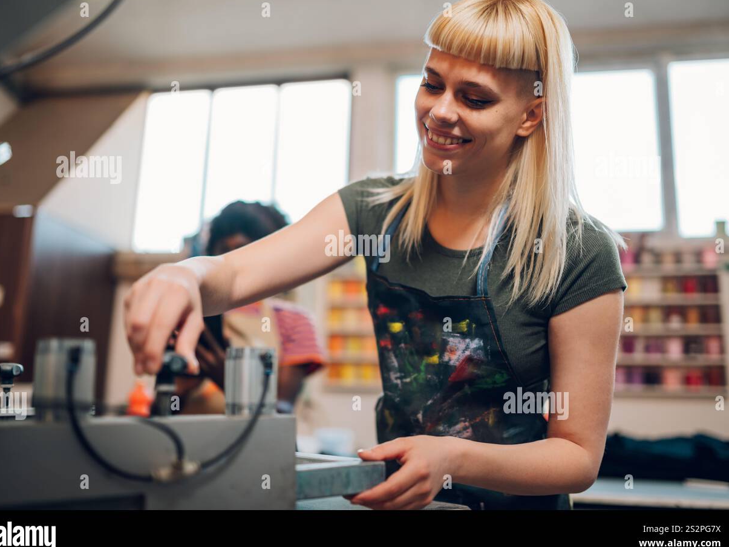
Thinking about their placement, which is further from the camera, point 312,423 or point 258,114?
point 258,114

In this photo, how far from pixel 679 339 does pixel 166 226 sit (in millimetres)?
3609

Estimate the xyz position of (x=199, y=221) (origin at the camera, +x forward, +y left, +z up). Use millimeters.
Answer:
(4666, 1255, 397)

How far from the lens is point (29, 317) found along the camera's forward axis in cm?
384

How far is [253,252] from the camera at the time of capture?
0.81 m

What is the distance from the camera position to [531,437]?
89 cm

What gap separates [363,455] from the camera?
0.58 metres

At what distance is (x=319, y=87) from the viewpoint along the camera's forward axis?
185 inches

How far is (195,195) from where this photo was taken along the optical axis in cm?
472

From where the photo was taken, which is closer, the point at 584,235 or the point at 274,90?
the point at 584,235

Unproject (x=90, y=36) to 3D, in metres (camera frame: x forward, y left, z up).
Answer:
(4.46, 1.99, 1.72)

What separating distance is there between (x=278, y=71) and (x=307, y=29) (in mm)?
462

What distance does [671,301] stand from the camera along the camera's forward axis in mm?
3651

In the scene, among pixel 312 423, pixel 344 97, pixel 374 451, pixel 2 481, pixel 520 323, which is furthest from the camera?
pixel 344 97

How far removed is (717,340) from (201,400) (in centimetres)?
317

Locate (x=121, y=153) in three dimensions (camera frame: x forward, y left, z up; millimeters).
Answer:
(4669, 1846, 909)

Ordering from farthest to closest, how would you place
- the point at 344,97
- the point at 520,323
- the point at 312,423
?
the point at 344,97 → the point at 312,423 → the point at 520,323

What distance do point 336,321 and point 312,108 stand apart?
5.69ft

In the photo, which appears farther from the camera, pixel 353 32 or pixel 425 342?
pixel 353 32

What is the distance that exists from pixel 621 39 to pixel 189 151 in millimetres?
3219

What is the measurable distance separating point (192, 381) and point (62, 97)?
424 cm

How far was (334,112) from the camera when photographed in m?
4.61

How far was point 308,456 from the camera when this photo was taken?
0.64m
